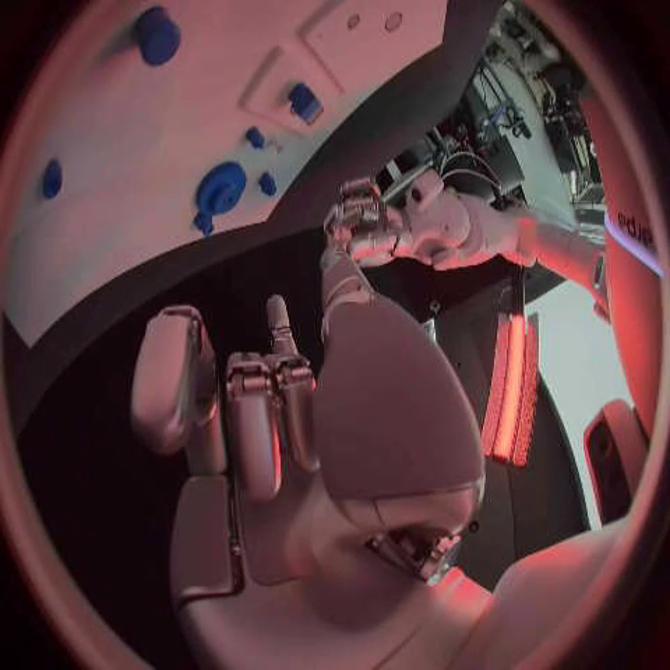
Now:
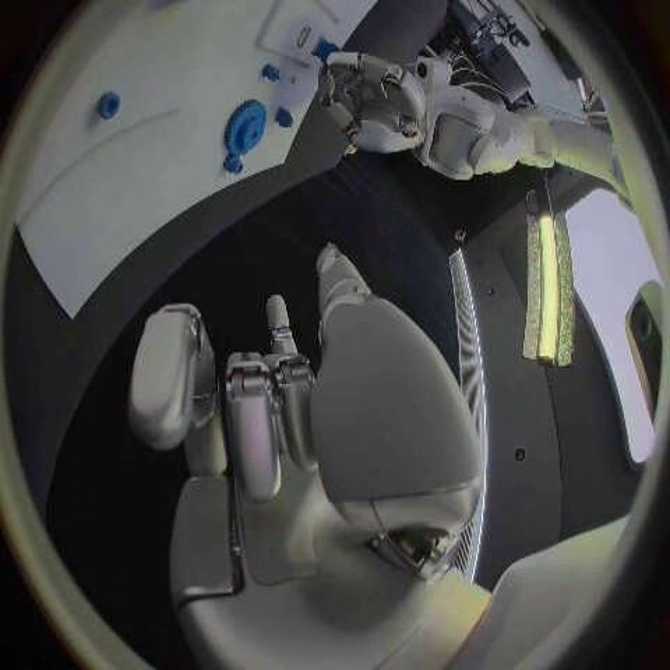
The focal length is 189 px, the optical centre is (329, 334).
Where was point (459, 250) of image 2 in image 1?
[433, 320]
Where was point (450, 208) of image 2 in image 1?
[428, 279]
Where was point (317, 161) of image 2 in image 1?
[302, 220]
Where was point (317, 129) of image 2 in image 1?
[305, 193]
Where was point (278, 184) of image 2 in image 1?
[257, 239]
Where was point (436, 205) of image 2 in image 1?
[415, 274]
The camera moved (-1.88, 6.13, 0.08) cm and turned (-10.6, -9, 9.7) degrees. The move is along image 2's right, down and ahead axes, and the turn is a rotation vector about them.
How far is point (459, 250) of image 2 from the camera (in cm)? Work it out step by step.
Match in image 1: (433, 320)
Lens distortion: too large to triangulate
Depth by eye ≈ 242.9 cm
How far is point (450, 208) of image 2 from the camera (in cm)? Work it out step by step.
Match in image 1: (428, 279)
Lens distortion: too large to triangulate
Depth by eye ≈ 231.4 cm
